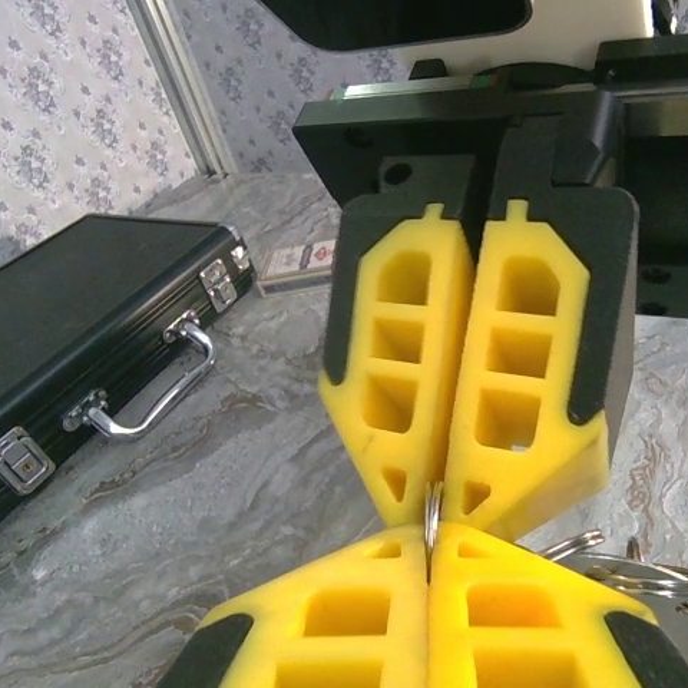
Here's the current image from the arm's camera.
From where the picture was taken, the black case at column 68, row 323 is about 403 mm away.
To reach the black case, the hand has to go left.
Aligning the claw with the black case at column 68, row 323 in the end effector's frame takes 257 mm left and 88 mm down.
